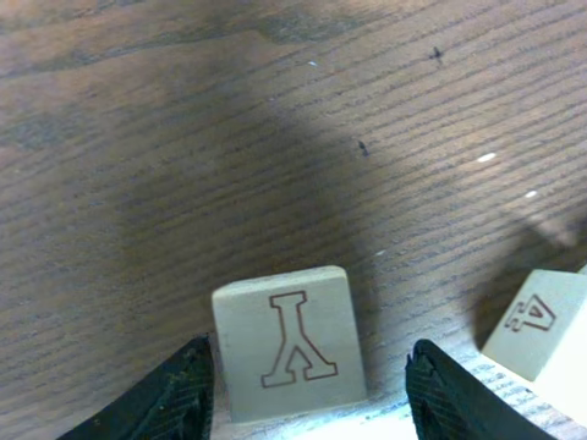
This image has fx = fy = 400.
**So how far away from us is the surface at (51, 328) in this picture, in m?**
0.116 m

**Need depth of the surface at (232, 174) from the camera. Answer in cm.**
11.8 cm

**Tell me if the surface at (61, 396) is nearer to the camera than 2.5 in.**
no

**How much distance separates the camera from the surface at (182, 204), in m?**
0.118 m

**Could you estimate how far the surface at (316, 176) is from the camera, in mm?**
118 mm

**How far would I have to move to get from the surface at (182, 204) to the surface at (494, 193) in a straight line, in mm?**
94 mm

